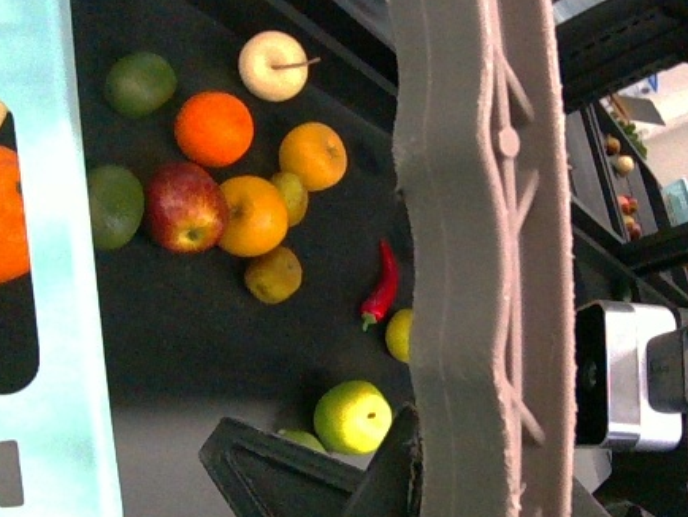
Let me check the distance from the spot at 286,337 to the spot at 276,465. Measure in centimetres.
52.2
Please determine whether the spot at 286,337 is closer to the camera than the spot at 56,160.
No.
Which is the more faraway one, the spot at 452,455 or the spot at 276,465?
spot at 276,465
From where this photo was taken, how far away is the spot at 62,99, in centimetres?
23.1
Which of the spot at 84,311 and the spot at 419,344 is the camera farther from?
spot at 84,311
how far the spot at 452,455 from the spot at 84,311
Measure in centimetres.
18.1
